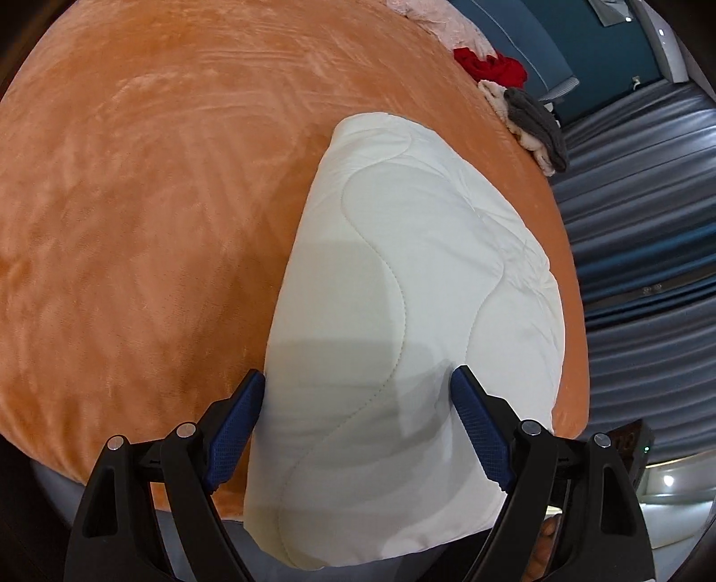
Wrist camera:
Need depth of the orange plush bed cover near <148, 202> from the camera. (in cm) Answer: 11.9
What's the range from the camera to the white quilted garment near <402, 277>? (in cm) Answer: 12.0
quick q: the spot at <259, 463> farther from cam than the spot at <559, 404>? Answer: Nope
